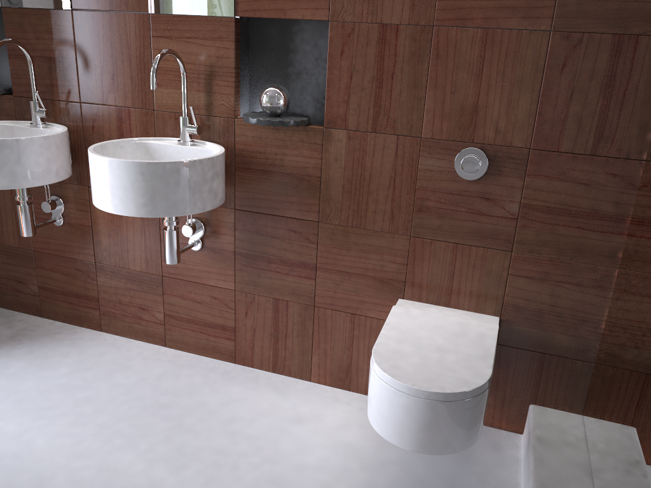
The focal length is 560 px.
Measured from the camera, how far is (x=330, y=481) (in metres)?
1.65

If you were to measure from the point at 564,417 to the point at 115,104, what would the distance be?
1.86 m

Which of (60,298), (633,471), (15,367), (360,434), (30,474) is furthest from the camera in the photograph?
(60,298)

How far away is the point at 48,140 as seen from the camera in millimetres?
1904

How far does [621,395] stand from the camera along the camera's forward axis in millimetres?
1378

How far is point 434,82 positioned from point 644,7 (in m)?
0.55

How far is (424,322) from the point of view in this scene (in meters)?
1.69

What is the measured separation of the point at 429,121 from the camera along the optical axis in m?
1.69

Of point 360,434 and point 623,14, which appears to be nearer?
point 623,14

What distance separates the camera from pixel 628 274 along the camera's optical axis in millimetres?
1505

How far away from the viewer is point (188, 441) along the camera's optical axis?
1.78 m

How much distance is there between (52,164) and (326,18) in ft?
3.45

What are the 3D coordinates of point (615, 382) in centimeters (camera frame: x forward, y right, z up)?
(145, 75, -36)

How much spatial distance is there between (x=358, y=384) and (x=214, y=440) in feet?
1.83

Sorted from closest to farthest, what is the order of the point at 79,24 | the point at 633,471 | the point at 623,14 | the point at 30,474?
the point at 633,471
the point at 623,14
the point at 30,474
the point at 79,24

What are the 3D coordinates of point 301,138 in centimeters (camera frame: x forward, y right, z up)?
(184, -8, 34)

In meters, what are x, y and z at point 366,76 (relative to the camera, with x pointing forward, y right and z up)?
(1.72, 0.12, 0.51)

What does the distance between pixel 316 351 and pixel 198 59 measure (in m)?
1.10

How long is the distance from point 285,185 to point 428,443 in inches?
37.2

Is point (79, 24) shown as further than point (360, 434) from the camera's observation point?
Yes

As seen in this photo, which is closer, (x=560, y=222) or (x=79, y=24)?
(x=560, y=222)

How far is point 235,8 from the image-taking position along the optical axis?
5.85ft

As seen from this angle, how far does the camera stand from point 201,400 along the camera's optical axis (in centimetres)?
199
